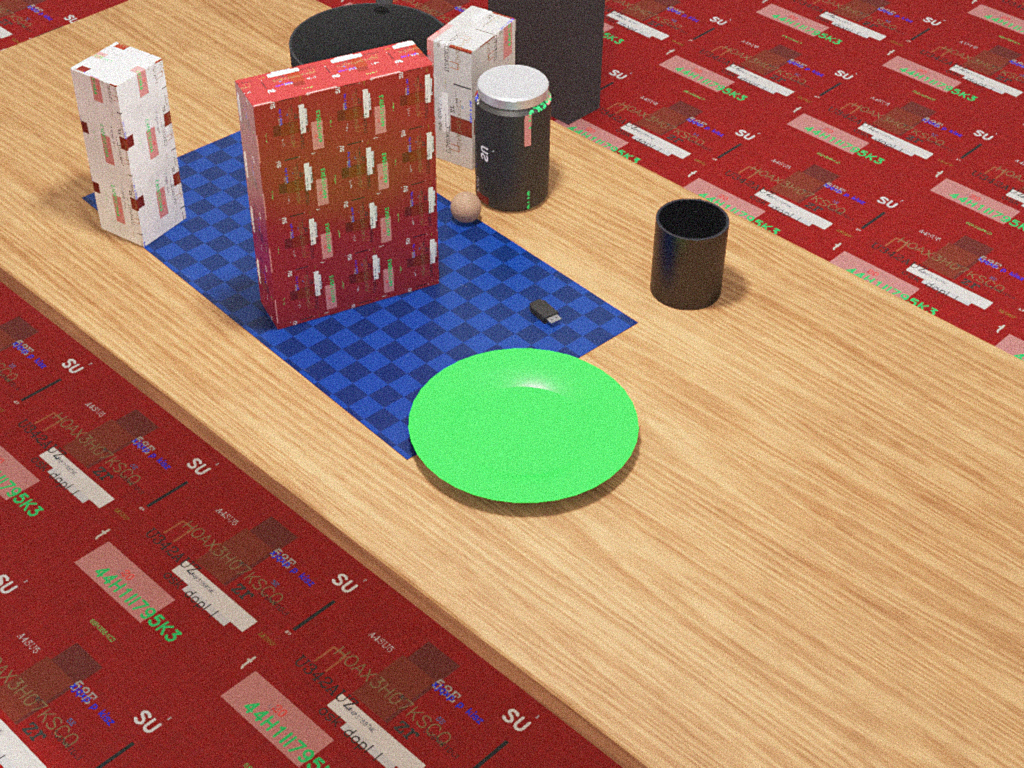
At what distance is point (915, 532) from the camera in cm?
147.3

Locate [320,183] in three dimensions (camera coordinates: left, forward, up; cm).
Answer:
(19.5, 160.2, 20.4)

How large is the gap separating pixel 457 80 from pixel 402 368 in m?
0.412

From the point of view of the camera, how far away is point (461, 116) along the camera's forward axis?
6.215 feet

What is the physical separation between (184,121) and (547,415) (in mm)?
728

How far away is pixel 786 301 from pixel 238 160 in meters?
0.700

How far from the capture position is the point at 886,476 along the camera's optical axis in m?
1.530

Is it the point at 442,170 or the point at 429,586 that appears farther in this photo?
the point at 442,170

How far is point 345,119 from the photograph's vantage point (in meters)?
1.569

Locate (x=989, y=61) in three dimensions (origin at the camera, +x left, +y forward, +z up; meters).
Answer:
(-1.042, 3.428, 0.704)

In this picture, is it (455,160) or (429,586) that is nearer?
(429,586)

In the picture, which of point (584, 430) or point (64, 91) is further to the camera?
point (64, 91)

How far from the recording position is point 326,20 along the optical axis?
6.586 feet

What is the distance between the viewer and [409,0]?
361.8cm

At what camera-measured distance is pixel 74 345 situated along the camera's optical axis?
8.721 ft

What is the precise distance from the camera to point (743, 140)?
3172 millimetres

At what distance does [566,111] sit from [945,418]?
1732 millimetres

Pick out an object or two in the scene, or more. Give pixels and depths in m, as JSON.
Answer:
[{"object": "mug", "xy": [688, 260], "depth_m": 1.682}, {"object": "jar", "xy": [512, 137], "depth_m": 1.794}]
